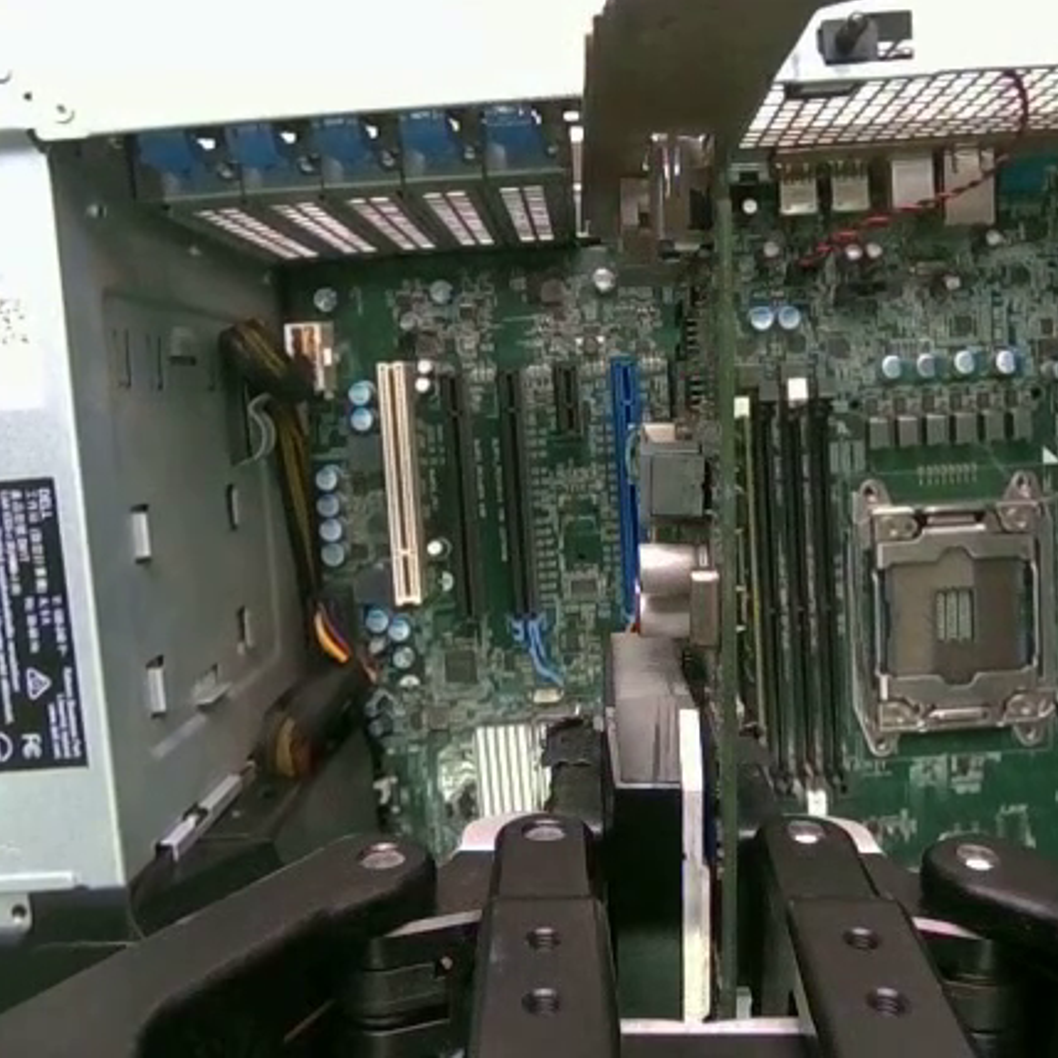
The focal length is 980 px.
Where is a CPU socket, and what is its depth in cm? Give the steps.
Position in the image: (950, 582)
Opposite edges: (947, 506), (959, 728)
Size in pixels = √((959 - 947)² + (728 - 506)²) = 222 px
True size ≈ 8.2 cm
Distance = focal length × true size / size in pixels = 980 × 8.2 / 222 = 36.2 cm
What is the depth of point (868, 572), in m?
0.35
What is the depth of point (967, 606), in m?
0.35
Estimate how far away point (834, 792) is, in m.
0.36
